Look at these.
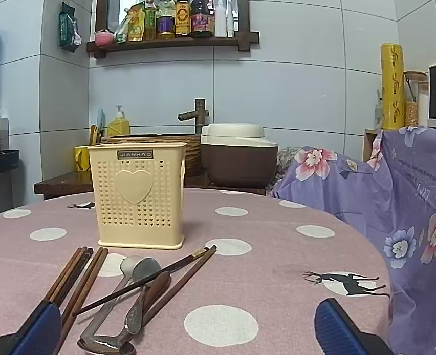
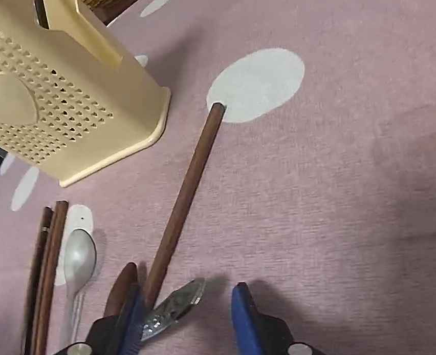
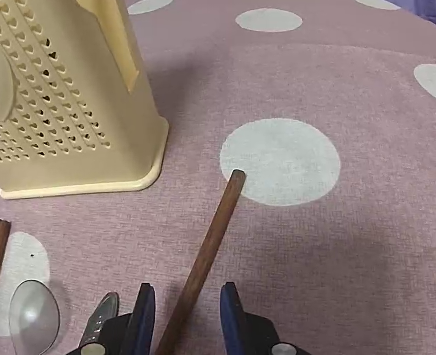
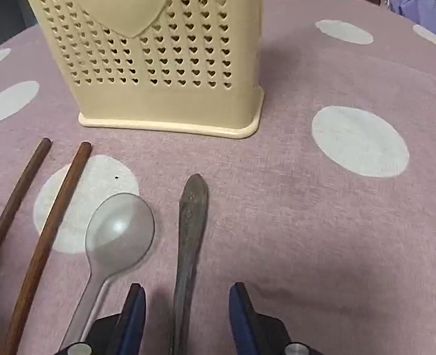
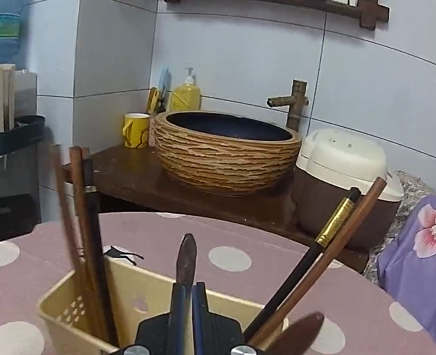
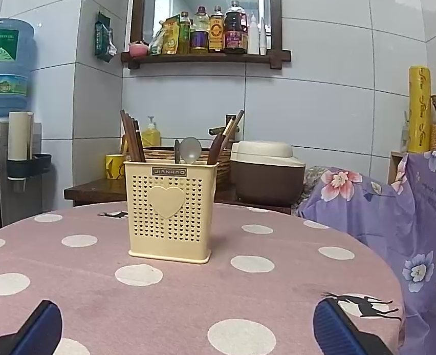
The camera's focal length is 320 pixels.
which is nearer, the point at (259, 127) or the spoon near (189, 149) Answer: the spoon near (189, 149)
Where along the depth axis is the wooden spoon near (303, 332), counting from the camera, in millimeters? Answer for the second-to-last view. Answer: 121 mm
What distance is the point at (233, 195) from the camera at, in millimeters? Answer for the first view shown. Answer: 847 mm
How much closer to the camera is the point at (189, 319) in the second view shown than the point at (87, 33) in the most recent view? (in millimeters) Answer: 979 mm
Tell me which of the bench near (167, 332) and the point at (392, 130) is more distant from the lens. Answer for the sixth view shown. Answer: the point at (392, 130)
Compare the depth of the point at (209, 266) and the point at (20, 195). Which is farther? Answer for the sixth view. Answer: the point at (20, 195)
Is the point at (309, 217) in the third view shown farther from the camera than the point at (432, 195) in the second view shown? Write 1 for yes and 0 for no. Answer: 1
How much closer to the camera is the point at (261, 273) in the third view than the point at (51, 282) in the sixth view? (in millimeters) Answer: 232 mm
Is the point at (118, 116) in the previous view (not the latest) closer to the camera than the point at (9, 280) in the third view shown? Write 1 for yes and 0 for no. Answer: 0
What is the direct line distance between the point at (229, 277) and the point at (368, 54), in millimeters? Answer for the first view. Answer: 1345 mm
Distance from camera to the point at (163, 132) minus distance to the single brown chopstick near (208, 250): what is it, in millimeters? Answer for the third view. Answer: 55 mm
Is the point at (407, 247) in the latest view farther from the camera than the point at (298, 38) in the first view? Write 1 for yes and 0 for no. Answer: 0
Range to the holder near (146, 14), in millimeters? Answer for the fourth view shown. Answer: 147 mm
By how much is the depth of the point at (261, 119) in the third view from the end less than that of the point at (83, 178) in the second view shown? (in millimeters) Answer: 46 mm
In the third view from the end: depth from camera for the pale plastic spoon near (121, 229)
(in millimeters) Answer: 156 mm
